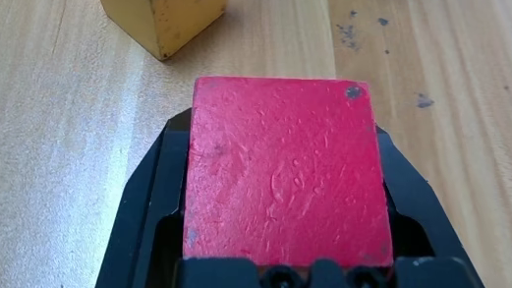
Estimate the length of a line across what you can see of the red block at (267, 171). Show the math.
Physical size ~ 4.1 cm
Edges: (188, 169), (381, 174)
Apparent size = sqrt((381 - 188)**2 + (174 - 169)**2) = 193 px
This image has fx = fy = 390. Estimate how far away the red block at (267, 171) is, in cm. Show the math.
Distance = focal length * physical size / apparent size = 390 * 4.1 / 193 = 8.3 cm
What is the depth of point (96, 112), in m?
0.149
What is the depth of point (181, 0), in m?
0.142
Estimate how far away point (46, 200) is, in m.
0.133
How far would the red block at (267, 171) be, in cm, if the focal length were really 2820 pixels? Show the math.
Distance = focal length * physical size / apparent size = 2820 * 4.1 / 193 = 59.9 cm
